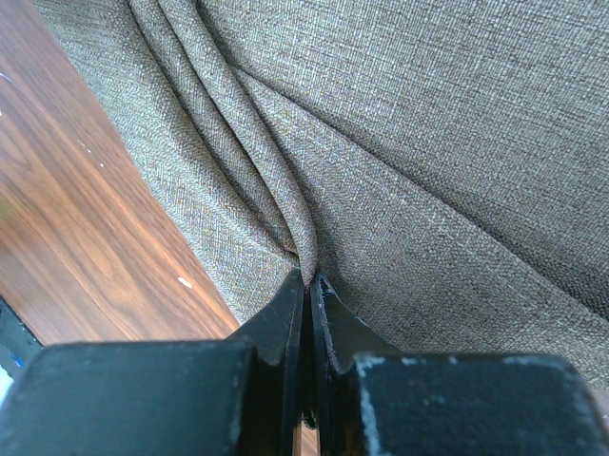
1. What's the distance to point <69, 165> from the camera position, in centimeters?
approximately 20.4 cm
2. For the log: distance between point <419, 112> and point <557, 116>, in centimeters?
approximately 3.5 cm
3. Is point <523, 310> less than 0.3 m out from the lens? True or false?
true
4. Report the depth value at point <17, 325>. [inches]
approximately 13.3 in
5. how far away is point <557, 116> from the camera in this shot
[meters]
approximately 0.095 m
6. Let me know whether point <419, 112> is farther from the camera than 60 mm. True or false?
true
